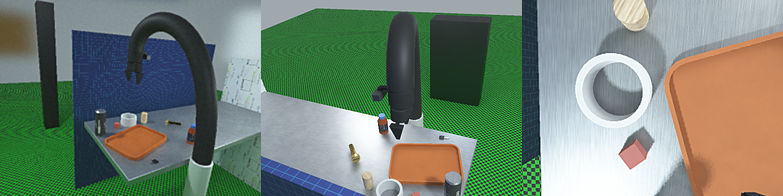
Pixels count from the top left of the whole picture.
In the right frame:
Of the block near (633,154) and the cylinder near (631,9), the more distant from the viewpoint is the block.
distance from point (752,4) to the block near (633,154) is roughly 0.261m
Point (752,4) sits 0.369m from the camera.
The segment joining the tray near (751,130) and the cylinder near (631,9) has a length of 0.230m.
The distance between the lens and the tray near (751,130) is 0.380m.
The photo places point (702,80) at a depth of 0.379m.
